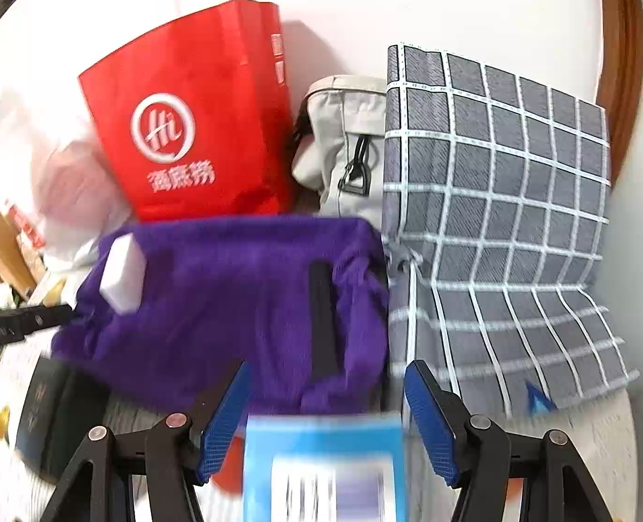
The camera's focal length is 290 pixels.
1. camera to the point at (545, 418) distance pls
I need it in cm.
Approx. 15.9 centimetres
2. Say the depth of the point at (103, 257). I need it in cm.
Approx. 30.5 centimetres
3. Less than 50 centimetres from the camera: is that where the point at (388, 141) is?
Yes
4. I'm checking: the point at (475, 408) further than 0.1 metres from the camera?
Yes
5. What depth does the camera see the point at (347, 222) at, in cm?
Approx. 29.4 centimetres
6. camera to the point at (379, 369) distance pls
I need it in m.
Approx. 0.179 metres
